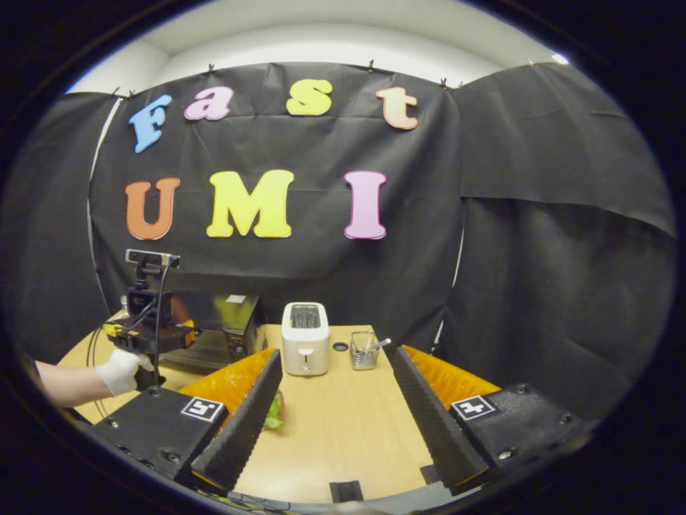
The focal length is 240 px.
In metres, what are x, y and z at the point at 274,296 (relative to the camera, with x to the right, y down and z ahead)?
(-0.271, 0.174, 0.859)

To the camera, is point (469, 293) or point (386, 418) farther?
point (469, 293)

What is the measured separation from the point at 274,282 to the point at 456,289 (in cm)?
76.5

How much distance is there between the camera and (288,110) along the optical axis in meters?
0.759

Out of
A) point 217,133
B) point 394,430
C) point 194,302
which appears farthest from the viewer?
point 217,133

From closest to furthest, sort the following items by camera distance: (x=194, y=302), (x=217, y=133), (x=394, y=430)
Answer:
(x=394, y=430) → (x=194, y=302) → (x=217, y=133)

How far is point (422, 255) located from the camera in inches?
35.49

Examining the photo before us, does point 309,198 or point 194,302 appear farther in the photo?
point 309,198

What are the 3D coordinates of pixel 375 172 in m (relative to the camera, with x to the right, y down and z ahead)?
(0.132, -0.381, 0.837)

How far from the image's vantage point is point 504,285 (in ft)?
2.083

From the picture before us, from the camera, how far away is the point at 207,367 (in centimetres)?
43.9

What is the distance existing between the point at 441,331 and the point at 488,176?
0.793 meters

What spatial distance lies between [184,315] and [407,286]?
2.663ft

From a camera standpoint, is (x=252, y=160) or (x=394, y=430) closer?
(x=394, y=430)

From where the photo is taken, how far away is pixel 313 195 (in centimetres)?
83.3

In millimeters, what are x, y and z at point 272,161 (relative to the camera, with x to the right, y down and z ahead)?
(-270, -432, 796)

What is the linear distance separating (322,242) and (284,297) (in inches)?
11.27

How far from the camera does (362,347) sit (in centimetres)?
57.4

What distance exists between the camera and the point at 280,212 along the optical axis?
82.7 cm

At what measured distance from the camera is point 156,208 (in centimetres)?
72.4

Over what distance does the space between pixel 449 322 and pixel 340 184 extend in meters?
0.815

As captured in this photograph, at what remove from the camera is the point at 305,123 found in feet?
2.571

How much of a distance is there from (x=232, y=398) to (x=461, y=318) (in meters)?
0.964
